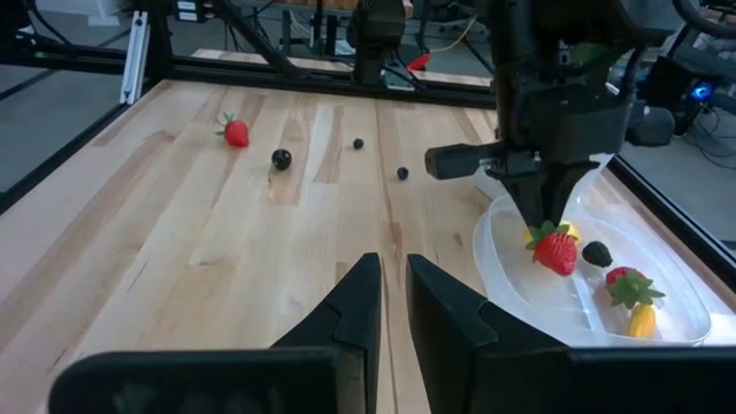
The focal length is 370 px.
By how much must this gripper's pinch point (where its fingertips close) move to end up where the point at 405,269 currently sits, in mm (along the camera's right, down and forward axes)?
(27, 40, 246)

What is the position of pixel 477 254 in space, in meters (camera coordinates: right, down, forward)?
(0.098, 0.041, 0.327)

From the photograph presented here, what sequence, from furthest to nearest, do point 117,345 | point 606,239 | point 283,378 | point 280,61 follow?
point 280,61
point 606,239
point 117,345
point 283,378

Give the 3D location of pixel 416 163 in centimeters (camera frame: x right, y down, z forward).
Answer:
(7.0, -5.8, 51.2)

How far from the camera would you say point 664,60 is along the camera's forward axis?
120.03 inches

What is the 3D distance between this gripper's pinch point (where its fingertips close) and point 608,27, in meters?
0.223

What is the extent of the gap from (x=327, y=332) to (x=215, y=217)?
1.148ft

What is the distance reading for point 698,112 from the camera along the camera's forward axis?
9.658ft

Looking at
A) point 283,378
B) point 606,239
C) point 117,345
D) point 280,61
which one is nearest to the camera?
point 283,378

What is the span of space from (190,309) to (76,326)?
0.077 metres

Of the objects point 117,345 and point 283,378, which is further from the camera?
point 117,345

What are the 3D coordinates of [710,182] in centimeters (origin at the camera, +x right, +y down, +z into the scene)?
(226.4, -16.2, 244.6)

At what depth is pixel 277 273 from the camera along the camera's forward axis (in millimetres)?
334

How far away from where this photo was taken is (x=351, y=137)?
0.549 metres

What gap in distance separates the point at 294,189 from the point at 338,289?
365 millimetres

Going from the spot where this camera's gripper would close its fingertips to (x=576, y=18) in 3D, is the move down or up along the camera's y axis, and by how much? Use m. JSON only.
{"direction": "up", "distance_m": 0.140}

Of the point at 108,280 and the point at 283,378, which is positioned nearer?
the point at 283,378

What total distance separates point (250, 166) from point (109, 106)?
0.264 m

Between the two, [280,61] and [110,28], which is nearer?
[280,61]

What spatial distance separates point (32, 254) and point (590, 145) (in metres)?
0.449

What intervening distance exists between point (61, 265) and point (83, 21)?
4255mm

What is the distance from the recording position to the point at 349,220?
0.403 meters

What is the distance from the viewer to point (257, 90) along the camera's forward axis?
651 millimetres

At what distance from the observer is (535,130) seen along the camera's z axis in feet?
0.896

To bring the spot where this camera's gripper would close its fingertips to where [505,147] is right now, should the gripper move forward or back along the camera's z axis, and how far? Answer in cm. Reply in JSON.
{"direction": "forward", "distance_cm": 18.9}

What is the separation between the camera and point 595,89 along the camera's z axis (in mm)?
255

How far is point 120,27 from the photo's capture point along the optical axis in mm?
3465
